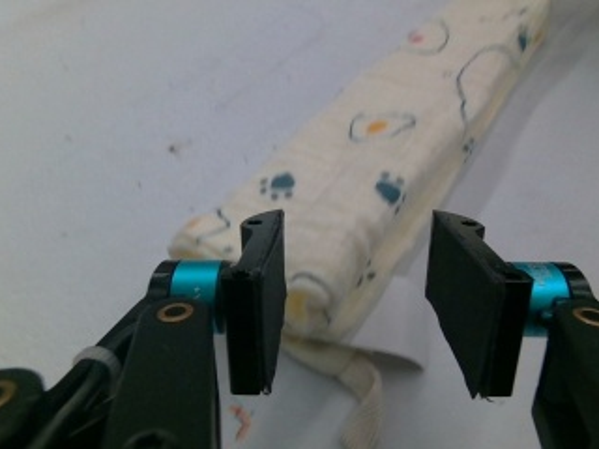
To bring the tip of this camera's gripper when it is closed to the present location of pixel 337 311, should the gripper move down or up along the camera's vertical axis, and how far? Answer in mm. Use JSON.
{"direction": "down", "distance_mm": 20}

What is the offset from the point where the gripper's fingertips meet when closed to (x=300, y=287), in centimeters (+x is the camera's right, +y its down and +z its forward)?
(-1.5, 1.0, 0.1)

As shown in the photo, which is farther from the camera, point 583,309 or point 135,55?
point 135,55

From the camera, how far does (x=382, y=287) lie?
0.516 feet

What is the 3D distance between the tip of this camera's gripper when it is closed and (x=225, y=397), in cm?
7.0

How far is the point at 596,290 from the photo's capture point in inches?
6.33

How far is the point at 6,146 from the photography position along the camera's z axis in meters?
0.218

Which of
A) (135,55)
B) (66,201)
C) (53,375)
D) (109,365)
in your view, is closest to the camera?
(109,365)

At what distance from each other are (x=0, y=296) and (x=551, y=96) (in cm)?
30.1

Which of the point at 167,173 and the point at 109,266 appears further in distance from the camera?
the point at 167,173

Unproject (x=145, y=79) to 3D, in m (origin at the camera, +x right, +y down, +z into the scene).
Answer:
(-0.095, -0.089, 0.253)

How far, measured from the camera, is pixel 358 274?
0.137m

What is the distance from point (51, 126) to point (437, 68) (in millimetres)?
213

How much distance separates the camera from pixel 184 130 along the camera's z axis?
0.223 metres

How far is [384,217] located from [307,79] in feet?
0.456

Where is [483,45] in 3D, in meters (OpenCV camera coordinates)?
(0.108, -0.104, 0.231)

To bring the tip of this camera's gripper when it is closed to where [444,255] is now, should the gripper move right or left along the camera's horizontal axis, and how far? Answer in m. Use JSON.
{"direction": "right", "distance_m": 0.019}

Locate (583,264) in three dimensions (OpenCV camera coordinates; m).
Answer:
(0.122, 0.017, 0.168)

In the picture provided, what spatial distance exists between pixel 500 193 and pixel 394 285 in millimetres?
79

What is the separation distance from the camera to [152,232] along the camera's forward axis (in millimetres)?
181

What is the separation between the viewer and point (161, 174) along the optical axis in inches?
8.00

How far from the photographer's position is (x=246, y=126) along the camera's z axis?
0.738ft

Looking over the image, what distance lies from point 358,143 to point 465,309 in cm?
11.1

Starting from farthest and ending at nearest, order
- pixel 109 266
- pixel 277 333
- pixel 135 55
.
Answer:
pixel 135 55, pixel 109 266, pixel 277 333

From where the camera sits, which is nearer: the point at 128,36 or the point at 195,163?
the point at 195,163

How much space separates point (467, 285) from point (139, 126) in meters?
0.201

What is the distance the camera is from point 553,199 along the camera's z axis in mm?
191
